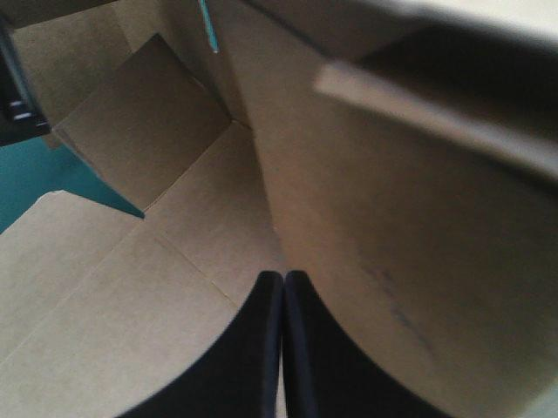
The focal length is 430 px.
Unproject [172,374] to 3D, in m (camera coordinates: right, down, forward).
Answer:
(-0.067, 0.118, 0.277)

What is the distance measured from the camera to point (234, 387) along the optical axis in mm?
67

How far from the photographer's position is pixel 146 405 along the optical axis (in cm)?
6.1

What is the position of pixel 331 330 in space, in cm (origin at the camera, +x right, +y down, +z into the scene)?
(1.1, 2.9, 8.7)

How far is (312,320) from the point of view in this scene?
0.091 meters

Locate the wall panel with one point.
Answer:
(365, 243)

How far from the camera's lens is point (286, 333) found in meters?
0.099

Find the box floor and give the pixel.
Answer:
(132, 305)

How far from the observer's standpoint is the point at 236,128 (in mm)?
366

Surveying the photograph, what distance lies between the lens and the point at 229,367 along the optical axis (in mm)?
73

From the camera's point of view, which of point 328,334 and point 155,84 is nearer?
point 328,334

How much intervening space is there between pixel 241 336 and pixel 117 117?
0.294 m

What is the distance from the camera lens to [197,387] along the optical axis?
66 mm

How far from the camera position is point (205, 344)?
11.05 inches

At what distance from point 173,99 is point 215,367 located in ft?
1.024

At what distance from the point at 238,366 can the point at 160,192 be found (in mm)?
301

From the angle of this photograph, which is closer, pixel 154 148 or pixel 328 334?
pixel 328 334
